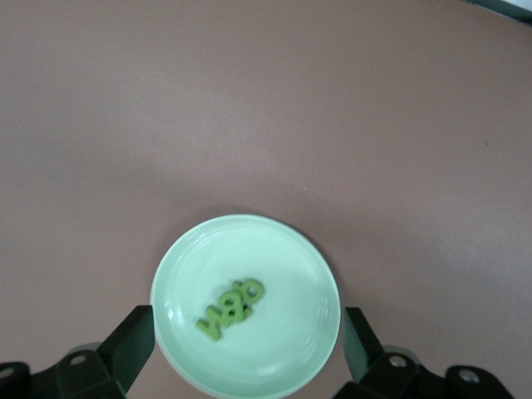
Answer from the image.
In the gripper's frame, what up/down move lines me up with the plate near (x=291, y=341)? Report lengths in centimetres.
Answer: You'd move 10.3 centimetres down.
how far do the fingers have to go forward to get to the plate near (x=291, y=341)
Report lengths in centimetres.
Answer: About 17.6 centimetres, forward only.
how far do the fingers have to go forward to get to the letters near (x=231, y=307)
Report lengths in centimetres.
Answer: About 17.3 centimetres, forward only.
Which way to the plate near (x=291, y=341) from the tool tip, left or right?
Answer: Easy: right.
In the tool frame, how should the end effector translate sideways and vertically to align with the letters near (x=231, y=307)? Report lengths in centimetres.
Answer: You'd move 2.9 centimetres left and 6.4 centimetres down.
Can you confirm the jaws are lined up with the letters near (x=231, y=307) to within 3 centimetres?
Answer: Nope
